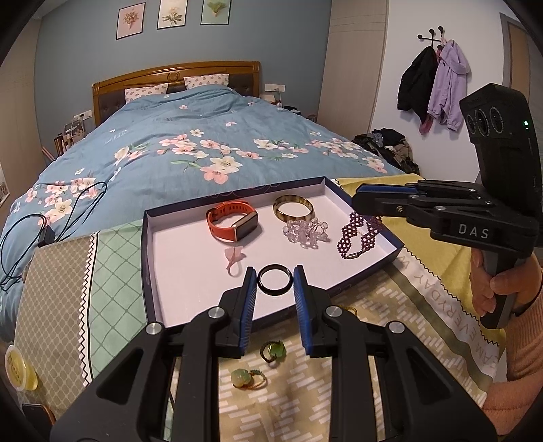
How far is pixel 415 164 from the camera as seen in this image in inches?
54.18

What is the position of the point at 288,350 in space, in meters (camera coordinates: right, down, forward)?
(0.013, 0.116, 0.159)

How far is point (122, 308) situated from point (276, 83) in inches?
99.06

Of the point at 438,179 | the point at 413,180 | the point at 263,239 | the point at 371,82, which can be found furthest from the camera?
the point at 371,82

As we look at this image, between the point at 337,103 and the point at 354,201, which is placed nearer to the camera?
the point at 354,201

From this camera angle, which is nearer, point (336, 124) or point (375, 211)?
point (375, 211)

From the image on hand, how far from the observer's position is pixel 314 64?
2.024 metres

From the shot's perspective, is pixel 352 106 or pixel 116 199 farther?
pixel 352 106

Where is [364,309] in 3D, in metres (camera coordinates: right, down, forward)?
(0.097, 0.097, 0.195)

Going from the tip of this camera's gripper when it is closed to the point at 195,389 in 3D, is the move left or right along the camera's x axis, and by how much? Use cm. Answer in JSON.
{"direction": "left", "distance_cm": 2.2}

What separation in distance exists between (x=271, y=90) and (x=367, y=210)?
2.431 m

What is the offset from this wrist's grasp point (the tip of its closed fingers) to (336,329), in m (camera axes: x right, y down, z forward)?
(0.024, 0.007, -0.061)

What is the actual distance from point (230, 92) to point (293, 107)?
0.989 metres

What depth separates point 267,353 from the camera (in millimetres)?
155

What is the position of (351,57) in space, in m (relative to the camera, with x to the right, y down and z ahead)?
(0.843, -1.746, 1.650)

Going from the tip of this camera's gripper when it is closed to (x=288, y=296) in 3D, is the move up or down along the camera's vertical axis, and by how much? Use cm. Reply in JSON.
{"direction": "down", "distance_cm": 4.4}

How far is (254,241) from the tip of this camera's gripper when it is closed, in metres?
0.132

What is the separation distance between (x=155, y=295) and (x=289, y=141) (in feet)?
2.777

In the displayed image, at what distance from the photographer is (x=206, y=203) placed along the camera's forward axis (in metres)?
0.279

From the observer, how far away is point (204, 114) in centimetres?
121.3

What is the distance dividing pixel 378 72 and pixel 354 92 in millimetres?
405

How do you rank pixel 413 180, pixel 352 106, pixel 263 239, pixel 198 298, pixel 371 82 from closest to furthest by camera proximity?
pixel 198 298, pixel 263 239, pixel 413 180, pixel 371 82, pixel 352 106

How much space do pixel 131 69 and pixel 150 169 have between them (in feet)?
6.305

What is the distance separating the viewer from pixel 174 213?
26.2cm

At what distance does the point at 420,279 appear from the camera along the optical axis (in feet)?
0.740

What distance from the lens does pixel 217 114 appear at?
50.21 inches

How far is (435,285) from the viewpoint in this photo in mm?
215
